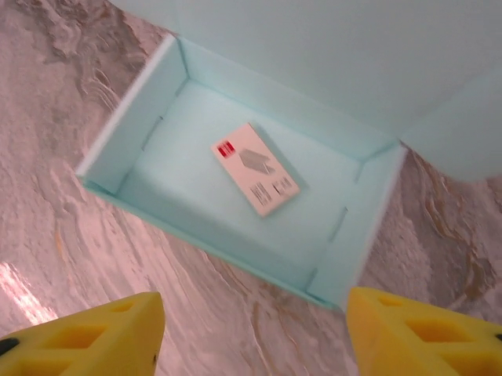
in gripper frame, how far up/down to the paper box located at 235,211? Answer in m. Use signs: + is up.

-0.028

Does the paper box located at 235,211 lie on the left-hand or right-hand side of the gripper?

left

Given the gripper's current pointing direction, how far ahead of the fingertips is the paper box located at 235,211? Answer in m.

0.107

